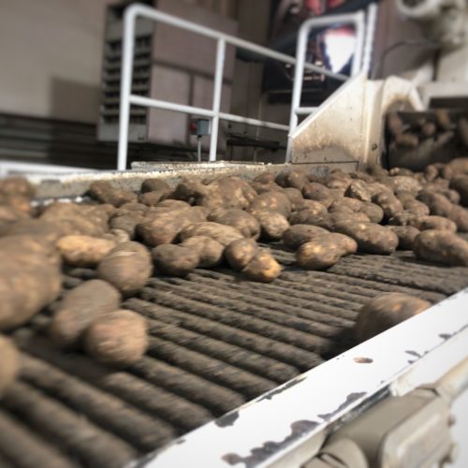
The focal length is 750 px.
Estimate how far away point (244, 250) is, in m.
2.689
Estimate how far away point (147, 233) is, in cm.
276.5
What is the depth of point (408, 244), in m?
3.074
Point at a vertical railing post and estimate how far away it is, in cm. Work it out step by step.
Position in the image: (126, 84)
Opposite edges: (121, 168), (130, 6)
Size in the image = √((130 − 121)² + (168 − 6)²) = 162 px
Real size ≈ 90.0 cm
Depth = focal length × real size ÷ size in the image = 750 × 90.0 ÷ 162 = 416.7 cm
